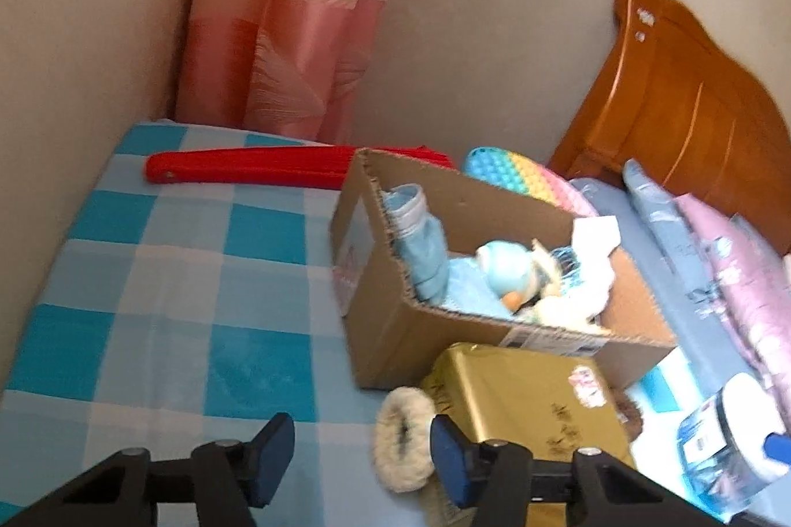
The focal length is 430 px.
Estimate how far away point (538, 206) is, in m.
0.307
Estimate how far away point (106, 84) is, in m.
0.236
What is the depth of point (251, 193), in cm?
31.3
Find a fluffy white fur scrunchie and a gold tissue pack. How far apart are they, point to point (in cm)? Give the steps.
Fluffy white fur scrunchie: pixel (403, 440), depth ≈ 18.5 cm
Gold tissue pack: pixel (529, 404), depth ≈ 17.4 cm
Difference in the image plane ≈ 5.6 cm
Depth difference = 18.5 − 17.4 = 1.1 cm
Total distance = √(difference in the image plane² + depth difference²) = √(5.6² + 1.1²) = 5.7 cm
